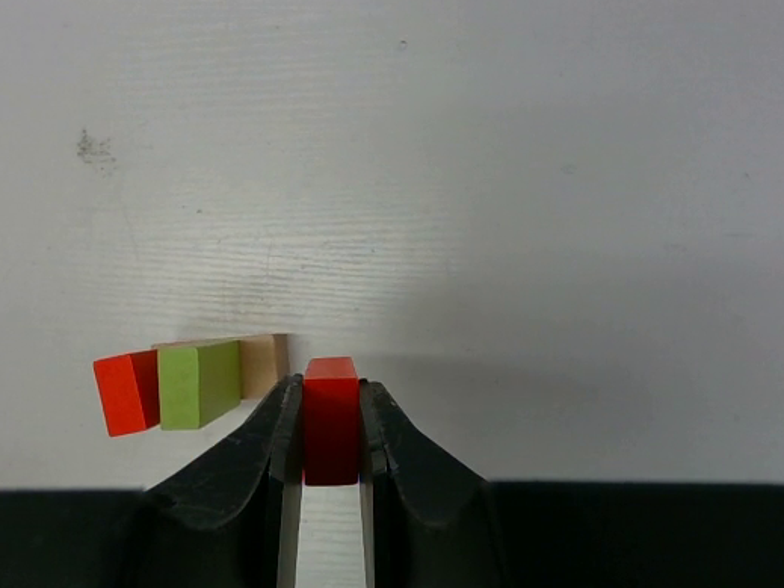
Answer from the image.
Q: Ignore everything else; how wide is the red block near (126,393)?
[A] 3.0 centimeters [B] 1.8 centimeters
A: B
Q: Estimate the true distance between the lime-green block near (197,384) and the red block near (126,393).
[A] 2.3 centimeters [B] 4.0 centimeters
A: A
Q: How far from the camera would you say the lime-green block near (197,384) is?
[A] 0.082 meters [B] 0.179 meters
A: B
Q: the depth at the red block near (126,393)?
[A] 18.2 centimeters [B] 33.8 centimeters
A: A
